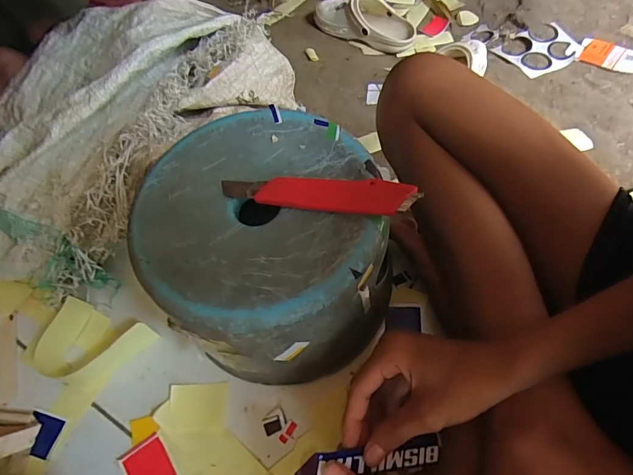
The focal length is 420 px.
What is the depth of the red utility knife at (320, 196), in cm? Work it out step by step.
Edges: (222, 185), (420, 197)
True size across the view: about 17.2 cm
Apparent size = sqrt((420 - 222)^2 + (197 - 185)^2) = 198 px
Depth = focal length * true size / apparent size = 420 * 17.2 / 198 = 36.5 cm
